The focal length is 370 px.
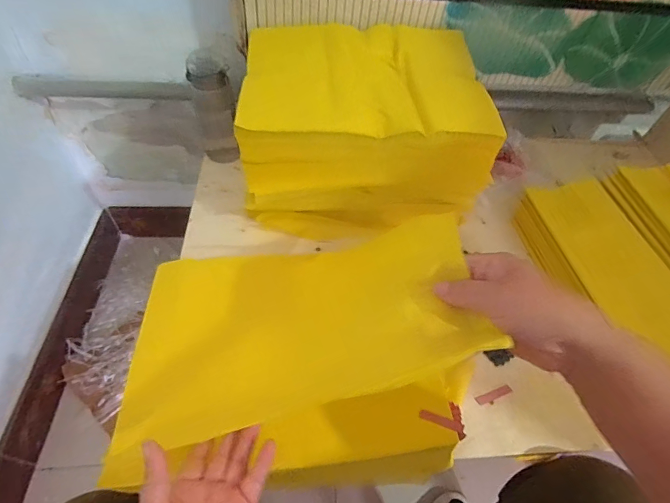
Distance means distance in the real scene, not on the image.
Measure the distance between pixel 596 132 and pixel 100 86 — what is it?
119.6 centimetres

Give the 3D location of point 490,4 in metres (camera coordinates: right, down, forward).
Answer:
(0.268, -0.427, 0.645)

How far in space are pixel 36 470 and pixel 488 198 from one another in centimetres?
102.8

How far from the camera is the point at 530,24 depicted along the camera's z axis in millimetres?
674

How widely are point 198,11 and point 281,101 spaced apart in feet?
1.198

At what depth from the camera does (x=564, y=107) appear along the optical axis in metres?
0.867

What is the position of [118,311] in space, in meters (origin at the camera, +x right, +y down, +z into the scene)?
(-0.562, 0.154, 0.965)

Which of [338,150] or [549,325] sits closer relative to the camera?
[549,325]

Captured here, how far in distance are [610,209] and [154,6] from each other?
2.870 feet

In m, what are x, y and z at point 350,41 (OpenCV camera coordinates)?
(0.025, -0.339, 0.602)

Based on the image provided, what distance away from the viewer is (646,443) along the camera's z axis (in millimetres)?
228

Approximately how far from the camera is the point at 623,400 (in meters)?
0.232

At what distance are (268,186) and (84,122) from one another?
0.597 metres

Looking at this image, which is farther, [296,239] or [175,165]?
[175,165]

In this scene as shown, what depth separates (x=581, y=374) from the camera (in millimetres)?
249

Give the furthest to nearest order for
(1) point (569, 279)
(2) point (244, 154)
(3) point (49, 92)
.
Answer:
(3) point (49, 92) > (1) point (569, 279) > (2) point (244, 154)

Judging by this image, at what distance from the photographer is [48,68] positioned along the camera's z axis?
0.749 m

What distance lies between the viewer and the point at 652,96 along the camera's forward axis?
860 mm

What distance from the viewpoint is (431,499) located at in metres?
0.748

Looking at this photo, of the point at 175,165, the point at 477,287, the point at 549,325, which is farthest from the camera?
the point at 175,165

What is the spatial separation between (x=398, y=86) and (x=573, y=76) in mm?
483

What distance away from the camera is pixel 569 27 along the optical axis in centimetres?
68.2

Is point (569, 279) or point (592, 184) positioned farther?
point (592, 184)
